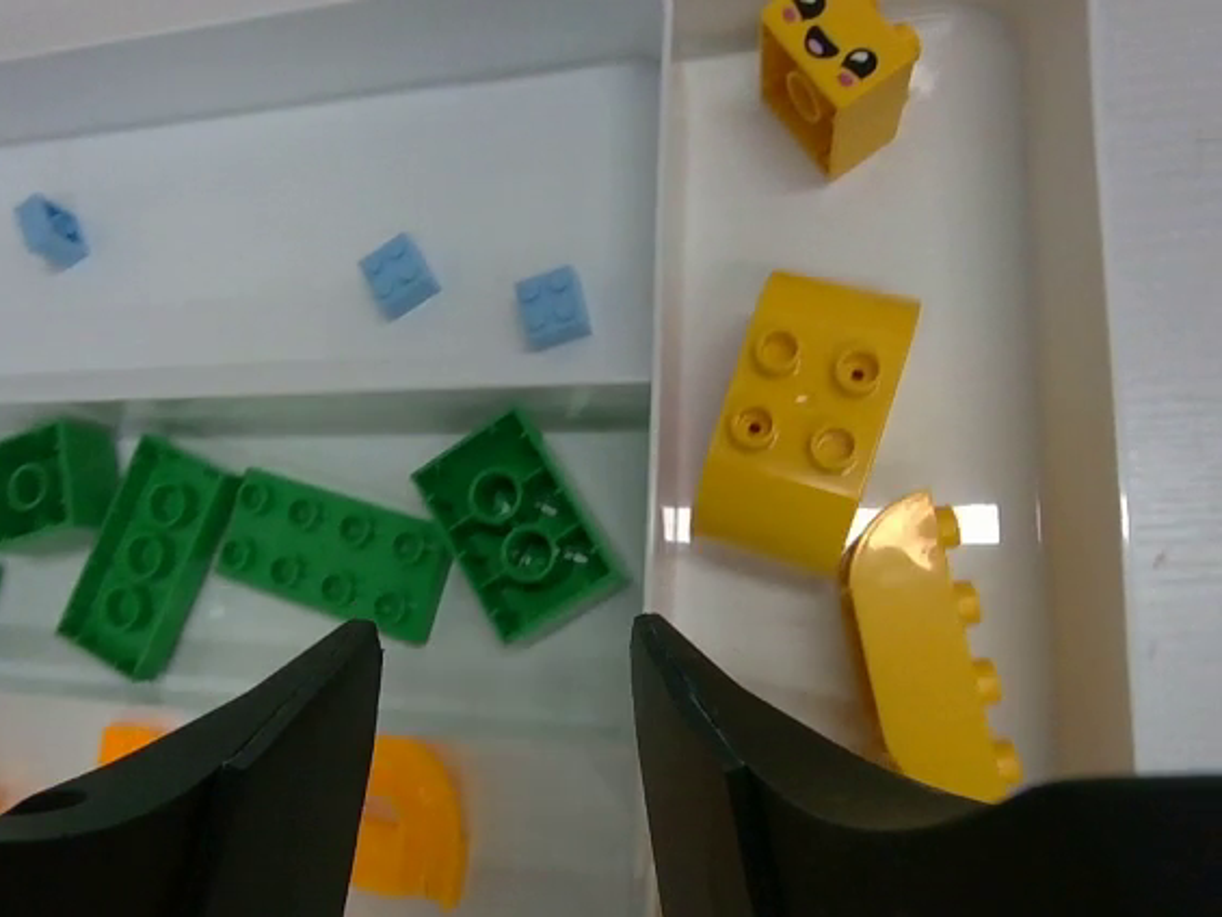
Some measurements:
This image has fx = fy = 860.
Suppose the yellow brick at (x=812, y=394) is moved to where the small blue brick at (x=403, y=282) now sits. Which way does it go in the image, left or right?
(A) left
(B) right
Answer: (A)
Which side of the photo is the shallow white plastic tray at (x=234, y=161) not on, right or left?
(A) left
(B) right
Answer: (B)
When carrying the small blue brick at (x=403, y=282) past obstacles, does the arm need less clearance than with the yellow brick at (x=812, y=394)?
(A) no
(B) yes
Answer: (B)
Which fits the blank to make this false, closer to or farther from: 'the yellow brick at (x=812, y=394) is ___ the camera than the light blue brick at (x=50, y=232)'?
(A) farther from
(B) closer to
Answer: (A)
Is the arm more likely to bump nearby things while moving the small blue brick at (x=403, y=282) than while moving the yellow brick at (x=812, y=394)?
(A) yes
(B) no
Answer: (B)
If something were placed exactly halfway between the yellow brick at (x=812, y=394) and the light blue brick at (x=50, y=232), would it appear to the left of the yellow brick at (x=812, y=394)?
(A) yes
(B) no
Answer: (A)
